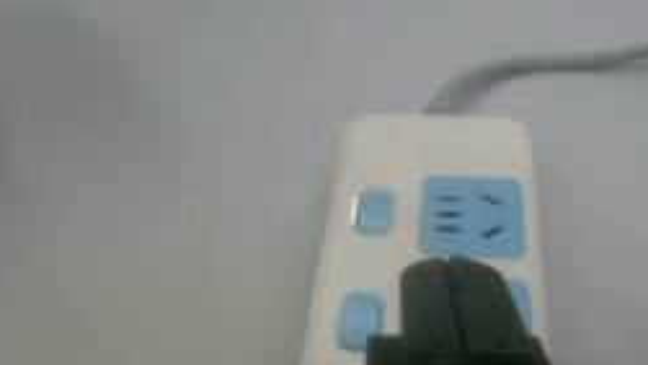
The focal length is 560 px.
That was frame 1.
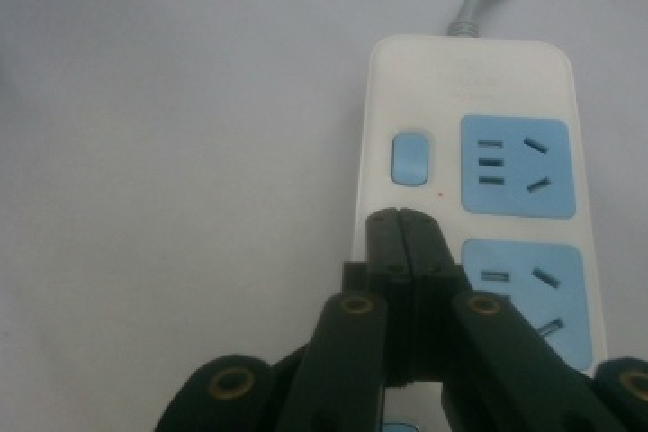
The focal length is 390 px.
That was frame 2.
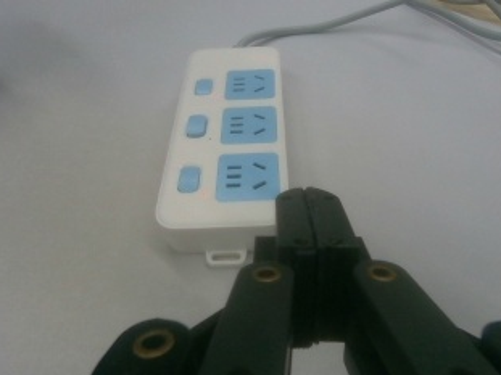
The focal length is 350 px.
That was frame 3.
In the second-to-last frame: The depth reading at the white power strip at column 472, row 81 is 0.133 m.
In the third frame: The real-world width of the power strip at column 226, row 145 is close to 0.075 m.
